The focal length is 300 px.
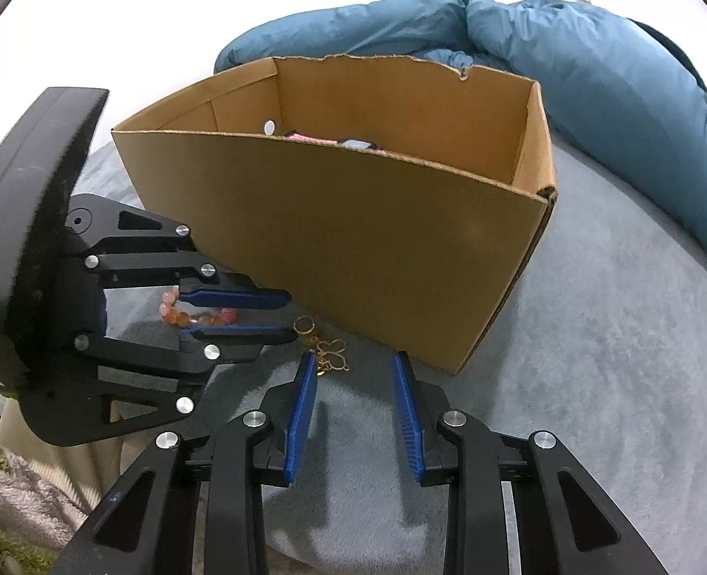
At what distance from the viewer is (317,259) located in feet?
0.417

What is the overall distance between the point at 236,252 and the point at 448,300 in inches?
4.90

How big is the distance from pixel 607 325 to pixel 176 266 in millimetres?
265

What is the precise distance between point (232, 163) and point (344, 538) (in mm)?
165

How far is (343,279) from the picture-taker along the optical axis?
12.8 centimetres

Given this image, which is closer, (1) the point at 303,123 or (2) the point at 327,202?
(2) the point at 327,202

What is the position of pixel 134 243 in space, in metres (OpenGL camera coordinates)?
(-0.110, 0.022, -0.120)

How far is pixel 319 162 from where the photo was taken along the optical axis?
85 millimetres

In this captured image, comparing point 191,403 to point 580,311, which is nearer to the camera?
point 191,403

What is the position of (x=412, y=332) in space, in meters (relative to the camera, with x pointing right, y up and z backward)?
(0.027, -0.020, -0.133)

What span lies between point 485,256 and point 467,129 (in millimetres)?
214

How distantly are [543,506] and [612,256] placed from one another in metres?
0.249

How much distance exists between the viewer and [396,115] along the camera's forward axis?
0.850 feet

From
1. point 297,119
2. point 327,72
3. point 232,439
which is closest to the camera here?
point 232,439

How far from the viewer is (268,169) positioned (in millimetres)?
98

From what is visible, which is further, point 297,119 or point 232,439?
point 297,119

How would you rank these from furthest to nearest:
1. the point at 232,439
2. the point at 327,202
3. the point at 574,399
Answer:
1. the point at 574,399
2. the point at 327,202
3. the point at 232,439

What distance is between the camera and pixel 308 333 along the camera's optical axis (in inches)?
6.47

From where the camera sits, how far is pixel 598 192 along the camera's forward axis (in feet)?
0.813

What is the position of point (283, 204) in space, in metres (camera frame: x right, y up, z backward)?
(-0.027, 0.032, -0.109)

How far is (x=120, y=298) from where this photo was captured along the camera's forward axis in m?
0.191

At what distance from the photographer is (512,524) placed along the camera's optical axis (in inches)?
3.54

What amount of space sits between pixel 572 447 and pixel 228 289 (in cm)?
19.8
